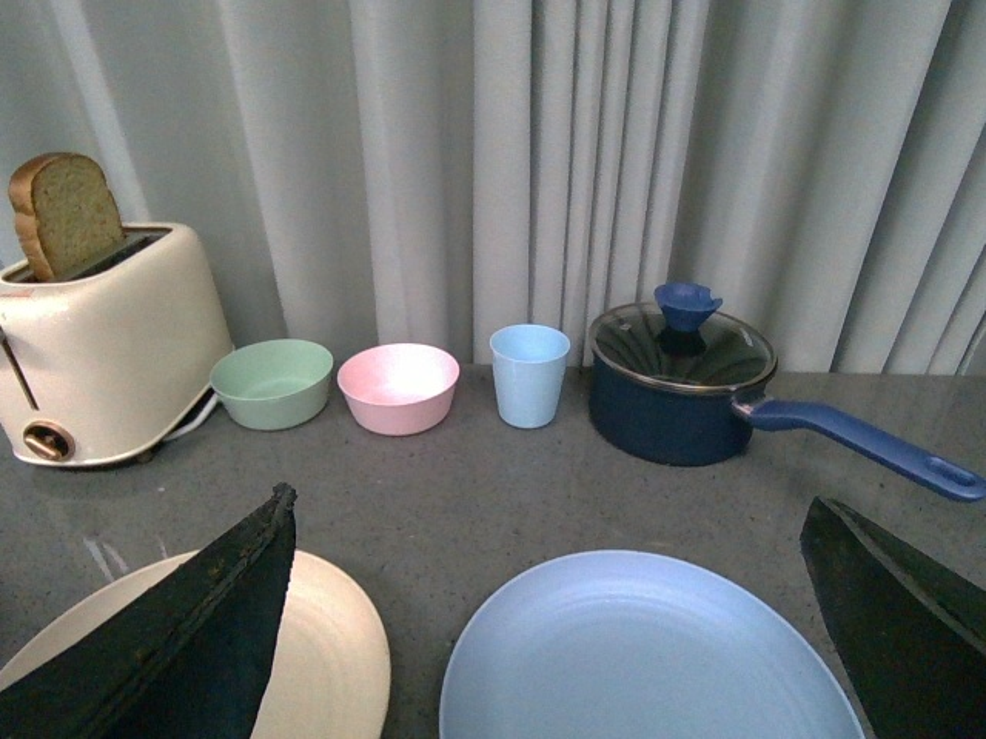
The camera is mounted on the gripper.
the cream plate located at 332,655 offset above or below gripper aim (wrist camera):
down: 25.7 centimeters
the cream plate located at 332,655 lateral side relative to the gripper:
left
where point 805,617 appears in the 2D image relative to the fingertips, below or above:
below
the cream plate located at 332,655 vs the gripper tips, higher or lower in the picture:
lower
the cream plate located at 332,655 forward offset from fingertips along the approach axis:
15.6 centimeters
